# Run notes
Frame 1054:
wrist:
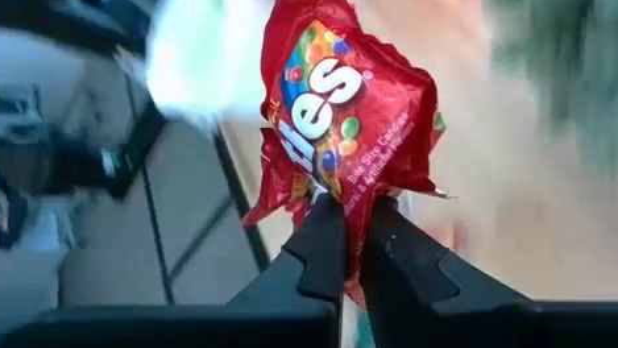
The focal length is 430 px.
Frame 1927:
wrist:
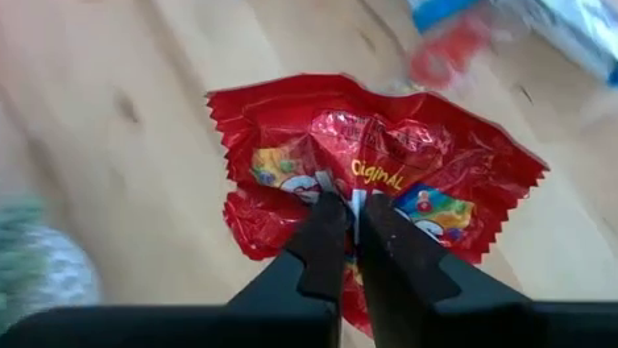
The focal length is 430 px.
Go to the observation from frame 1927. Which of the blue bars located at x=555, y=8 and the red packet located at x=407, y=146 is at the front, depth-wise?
The red packet
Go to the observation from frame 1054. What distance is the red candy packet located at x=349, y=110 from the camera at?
Approximately 9.2 cm
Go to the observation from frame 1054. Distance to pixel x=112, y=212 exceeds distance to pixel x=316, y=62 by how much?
Approximately 295.6 cm
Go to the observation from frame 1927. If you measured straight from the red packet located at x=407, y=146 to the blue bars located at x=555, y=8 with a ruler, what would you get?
Approximately 12.7 cm
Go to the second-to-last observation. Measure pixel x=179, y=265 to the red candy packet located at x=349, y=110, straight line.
Approximately 229.6 cm
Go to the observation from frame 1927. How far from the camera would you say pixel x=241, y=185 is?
Approximately 11.7 cm
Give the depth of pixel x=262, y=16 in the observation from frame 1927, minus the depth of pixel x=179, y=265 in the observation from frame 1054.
-200.7 cm
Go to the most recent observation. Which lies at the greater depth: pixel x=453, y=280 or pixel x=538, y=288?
Pixel x=538, y=288
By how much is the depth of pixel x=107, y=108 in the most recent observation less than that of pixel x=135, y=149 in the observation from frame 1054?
44.4 cm
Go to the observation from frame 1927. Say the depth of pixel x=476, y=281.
Approximately 6.5 cm
